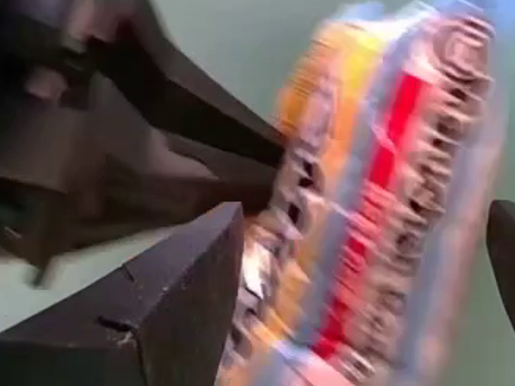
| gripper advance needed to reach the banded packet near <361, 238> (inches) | 0.7 |
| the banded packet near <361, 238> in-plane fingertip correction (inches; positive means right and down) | (-0.1, 0.5) |
